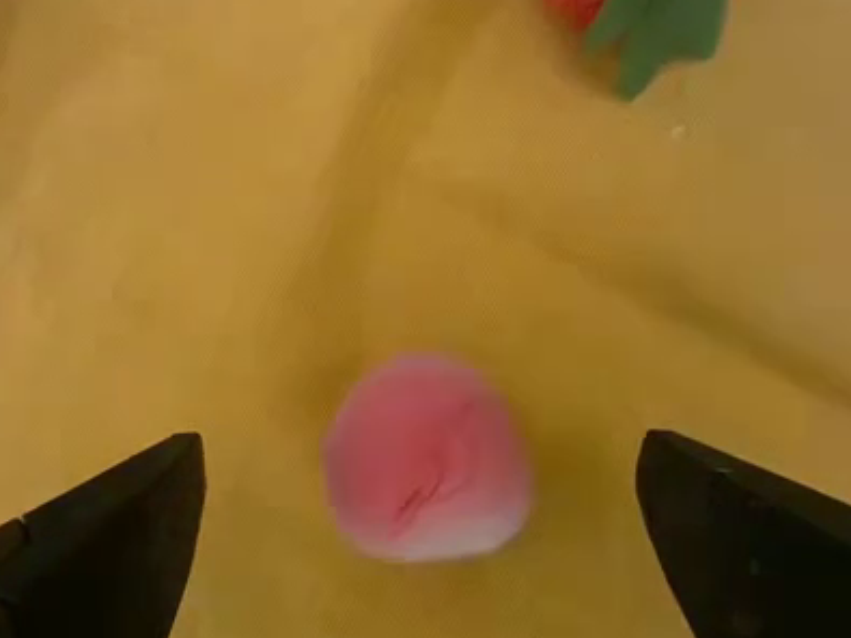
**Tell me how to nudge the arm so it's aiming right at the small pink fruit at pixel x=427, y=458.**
Right by 2 millimetres, up by 7 millimetres

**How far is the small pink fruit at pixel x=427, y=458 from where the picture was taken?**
Approx. 98 millimetres

